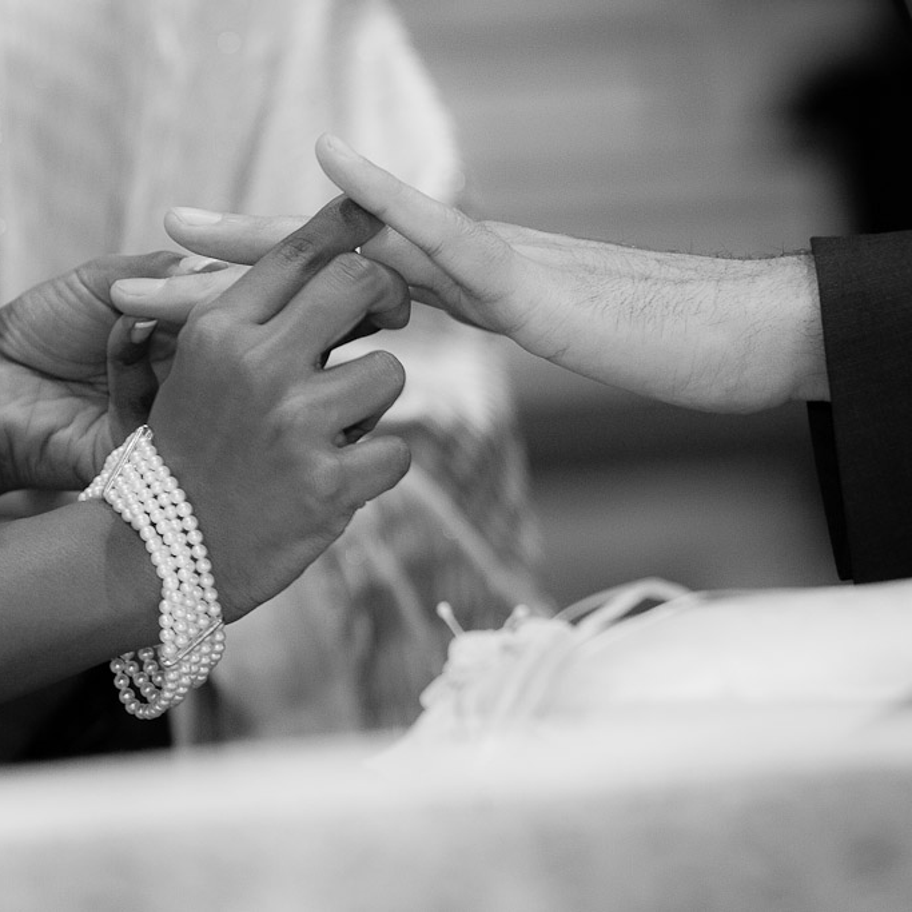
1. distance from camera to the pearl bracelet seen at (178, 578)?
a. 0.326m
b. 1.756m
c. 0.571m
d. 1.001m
c
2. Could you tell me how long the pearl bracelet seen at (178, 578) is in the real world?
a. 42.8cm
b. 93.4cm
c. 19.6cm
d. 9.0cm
d
